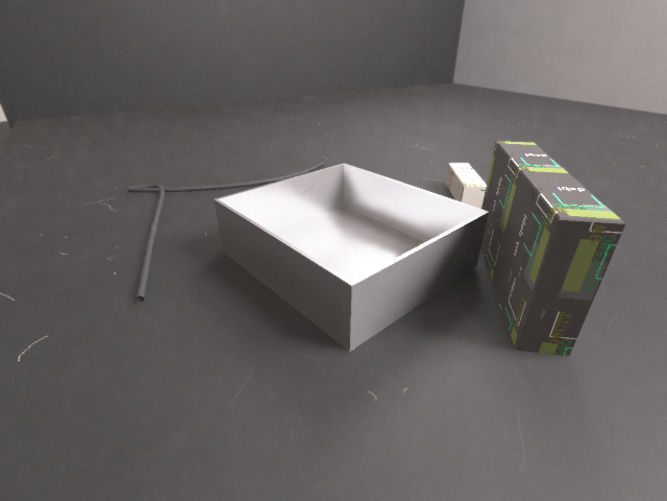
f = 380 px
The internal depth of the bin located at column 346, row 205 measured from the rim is 3.8 cm.
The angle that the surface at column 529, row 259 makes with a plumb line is 0°.
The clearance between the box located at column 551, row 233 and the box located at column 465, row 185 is 5.1 cm.
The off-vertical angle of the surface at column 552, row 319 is 0°.
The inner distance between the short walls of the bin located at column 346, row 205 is 12.7 cm.
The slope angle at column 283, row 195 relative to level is 90°.
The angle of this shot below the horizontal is 30°.
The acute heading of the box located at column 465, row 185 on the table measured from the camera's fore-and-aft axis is 2°.
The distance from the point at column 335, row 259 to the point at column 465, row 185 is 14.5 cm.
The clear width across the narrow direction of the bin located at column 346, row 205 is 11.4 cm.
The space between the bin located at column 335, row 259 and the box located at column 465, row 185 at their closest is 7.4 cm.
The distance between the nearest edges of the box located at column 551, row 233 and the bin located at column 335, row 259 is 0.6 cm.
